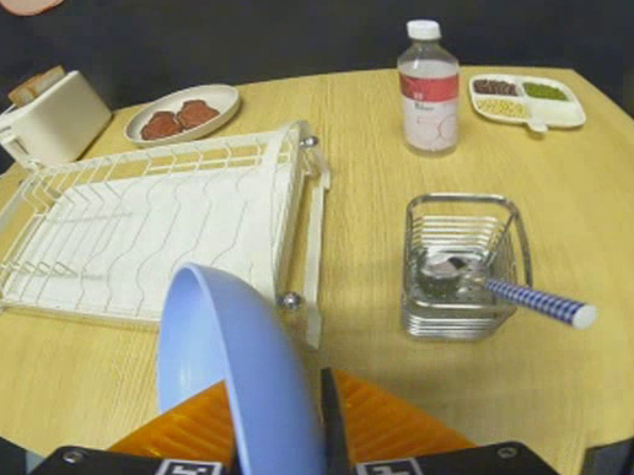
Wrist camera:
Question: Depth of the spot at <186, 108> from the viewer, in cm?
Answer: about 60.7 cm

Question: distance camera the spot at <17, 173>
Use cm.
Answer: about 64.1 cm

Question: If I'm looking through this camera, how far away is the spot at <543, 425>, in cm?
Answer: about 24.2 cm

